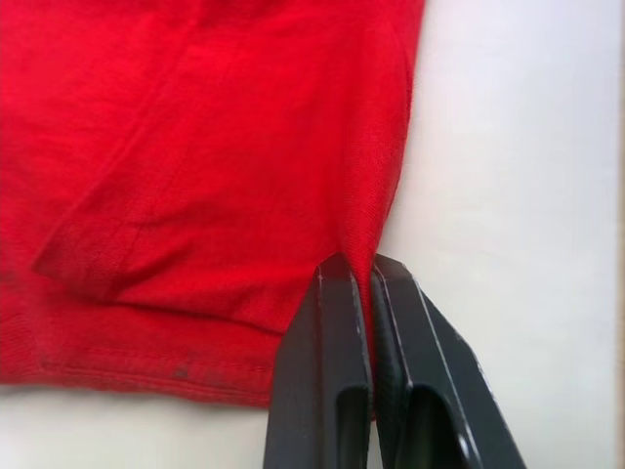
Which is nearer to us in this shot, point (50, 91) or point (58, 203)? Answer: Point (58, 203)
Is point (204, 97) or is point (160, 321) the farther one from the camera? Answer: Point (204, 97)
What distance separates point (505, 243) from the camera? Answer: 0.103 m
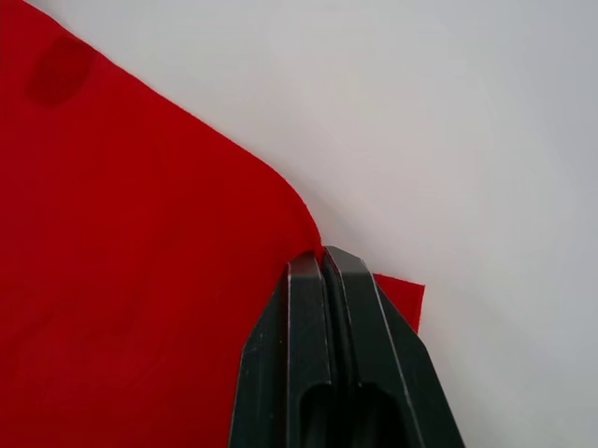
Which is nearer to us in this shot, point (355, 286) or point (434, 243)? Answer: Point (355, 286)
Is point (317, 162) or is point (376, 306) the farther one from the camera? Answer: Point (317, 162)
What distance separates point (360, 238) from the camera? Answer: 0.114 m
